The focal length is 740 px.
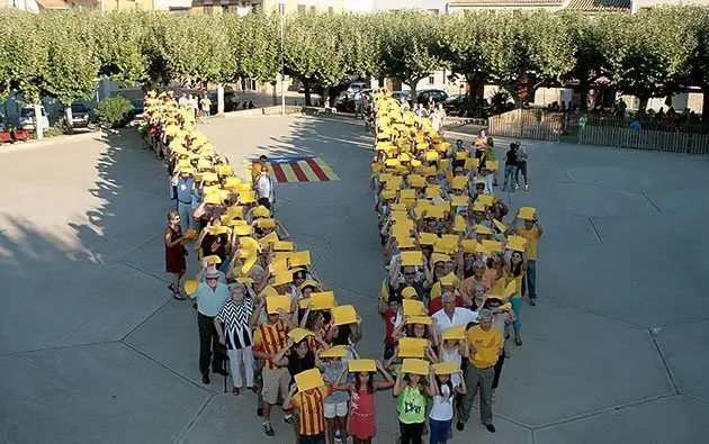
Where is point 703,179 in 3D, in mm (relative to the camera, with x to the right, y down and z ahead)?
(9806, -1200, 20641)

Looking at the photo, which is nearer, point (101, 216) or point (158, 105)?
point (101, 216)

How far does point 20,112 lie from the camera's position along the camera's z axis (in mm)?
35062

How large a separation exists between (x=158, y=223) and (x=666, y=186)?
13.2 metres

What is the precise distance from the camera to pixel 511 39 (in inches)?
1210

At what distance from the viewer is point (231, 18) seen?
125ft

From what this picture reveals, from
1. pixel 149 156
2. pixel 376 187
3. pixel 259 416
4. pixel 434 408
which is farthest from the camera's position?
pixel 149 156

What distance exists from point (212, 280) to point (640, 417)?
480 cm

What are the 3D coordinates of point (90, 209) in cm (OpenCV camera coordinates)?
(-618, -29, 1723)

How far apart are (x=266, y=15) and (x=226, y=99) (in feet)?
16.8

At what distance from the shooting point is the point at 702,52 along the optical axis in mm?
26547

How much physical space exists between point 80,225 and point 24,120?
20.7m

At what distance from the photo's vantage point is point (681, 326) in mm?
10203

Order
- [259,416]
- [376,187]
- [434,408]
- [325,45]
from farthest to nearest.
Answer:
[325,45], [376,187], [259,416], [434,408]

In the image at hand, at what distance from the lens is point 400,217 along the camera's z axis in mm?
10023

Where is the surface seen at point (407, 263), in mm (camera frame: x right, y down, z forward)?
(610, 475, 8398)

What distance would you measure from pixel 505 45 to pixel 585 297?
21.5m

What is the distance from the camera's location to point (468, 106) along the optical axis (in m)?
37.4

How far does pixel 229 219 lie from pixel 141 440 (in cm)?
372

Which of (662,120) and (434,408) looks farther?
(662,120)

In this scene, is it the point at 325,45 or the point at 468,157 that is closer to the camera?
the point at 468,157

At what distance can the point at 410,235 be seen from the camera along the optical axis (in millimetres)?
9523

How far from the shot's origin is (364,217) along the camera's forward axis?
52.9ft
